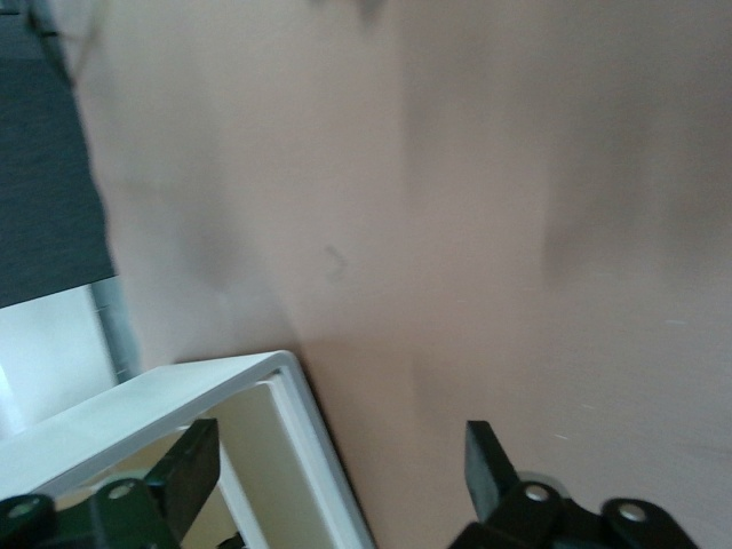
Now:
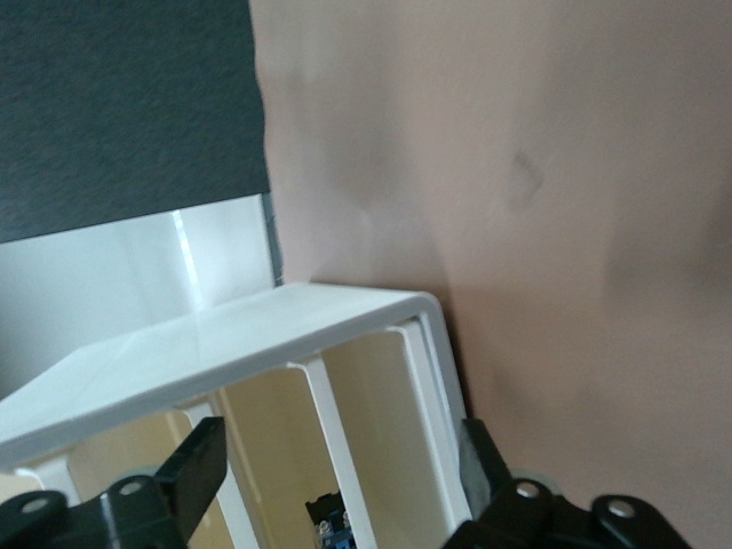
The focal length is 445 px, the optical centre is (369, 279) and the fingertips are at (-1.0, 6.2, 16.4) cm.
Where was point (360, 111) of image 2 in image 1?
[209, 215]
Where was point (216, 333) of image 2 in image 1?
[94, 422]
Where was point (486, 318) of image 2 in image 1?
[330, 361]
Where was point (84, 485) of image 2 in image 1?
out of view
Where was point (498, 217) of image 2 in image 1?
[324, 288]
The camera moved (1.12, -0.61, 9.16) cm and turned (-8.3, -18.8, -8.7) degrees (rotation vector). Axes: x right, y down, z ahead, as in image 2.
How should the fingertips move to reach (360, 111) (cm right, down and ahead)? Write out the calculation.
Match in image 1: (209, 215)
Lens distortion: small
With the camera's turn undone = (209, 215) rotated by (8.3, 18.8, 8.7) degrees = (374, 140)
Disparity in y = 140 − 111 = 29 px
Pixels from centre = 140 − 279 = -139 px
Depth = (focal length × move down − pixels from centre × move ahead) / disparity = (445 × (-0.61) − (-139) × 9.16) / 29 = (-271.45 − (-1273.24)) / 29 = 1001.79 / 29 = 34.5 cm
Right of the camera = (x − centre x) × depth / focal length = (360 − 369) × 34.5 / 445 = -0.7 cm
Down from the camera = (y − centre y) × depth / focal length = (111 − 279) × 34.5 / 445 = -13.0 cm
From the fingertips = (right, down, depth) − fingertips = (-0.7, -13.0, 34.5) − (-1.0, 6.2, 16.4) = (0.3, -19.2, 18.1) cm
Between the fingers? no
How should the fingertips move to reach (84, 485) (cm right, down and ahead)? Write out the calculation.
Match in image 1: out of view, so can't triangulate
Estimated depth ≈ 22.1 cm
Right of the camera ≈ -14.4 cm
Down from the camera ≈ 10.4 cm
From the fingertips = (right, down, depth) − fingertips = (-14.4, 10.4, 22.1) − (-1.0, 6.2, 16.4) = (-13.4, 4.2, 5.7) cm
Between the fingers? no
